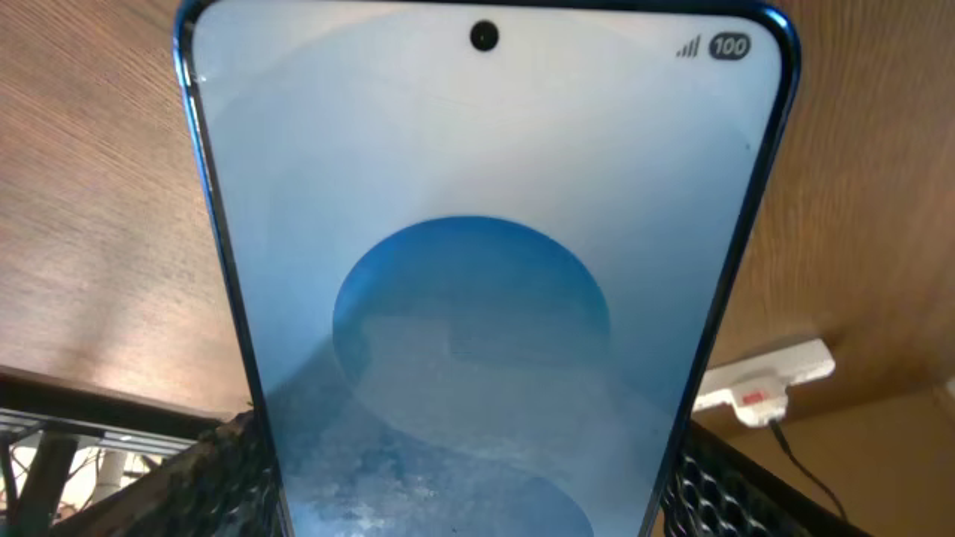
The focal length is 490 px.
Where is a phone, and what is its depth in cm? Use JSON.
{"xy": [485, 161], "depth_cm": 6.5}
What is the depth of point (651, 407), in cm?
8.2
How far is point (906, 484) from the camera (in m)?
0.706
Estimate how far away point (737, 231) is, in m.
0.068
